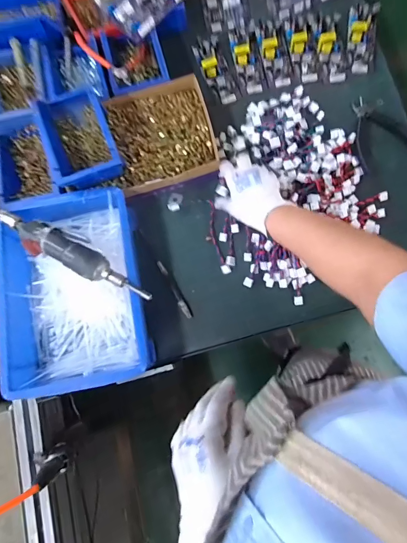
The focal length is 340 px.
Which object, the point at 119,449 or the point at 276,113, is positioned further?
the point at 119,449

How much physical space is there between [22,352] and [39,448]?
0.170 metres

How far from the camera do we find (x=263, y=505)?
254 mm

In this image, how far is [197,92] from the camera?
23.86 inches

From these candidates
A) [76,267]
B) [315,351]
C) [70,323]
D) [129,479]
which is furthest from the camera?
[129,479]

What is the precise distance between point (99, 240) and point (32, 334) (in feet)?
0.613

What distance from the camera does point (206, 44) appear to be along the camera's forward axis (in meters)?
0.641

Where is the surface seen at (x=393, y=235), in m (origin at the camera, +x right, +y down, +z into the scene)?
(0.335, -0.064, 0.572)

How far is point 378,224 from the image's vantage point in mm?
576

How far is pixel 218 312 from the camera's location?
59.3cm

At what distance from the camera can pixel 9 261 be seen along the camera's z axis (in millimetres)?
564

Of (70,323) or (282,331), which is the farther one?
(282,331)

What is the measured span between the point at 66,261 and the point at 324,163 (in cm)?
45.8

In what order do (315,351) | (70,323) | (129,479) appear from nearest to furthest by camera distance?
(70,323), (315,351), (129,479)

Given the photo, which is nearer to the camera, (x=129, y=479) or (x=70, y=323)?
(x=70, y=323)

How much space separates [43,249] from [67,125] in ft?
0.724

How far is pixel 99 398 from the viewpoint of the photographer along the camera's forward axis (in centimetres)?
123.0

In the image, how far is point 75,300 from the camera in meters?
0.581

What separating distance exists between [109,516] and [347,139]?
128.0 cm

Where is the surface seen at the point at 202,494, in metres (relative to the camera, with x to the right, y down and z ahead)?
(0.000, 0.218, 0.349)

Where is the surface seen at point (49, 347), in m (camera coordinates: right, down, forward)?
(-0.252, 0.123, 0.593)

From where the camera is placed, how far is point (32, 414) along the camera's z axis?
60.6 cm

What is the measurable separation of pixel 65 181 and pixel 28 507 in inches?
20.40
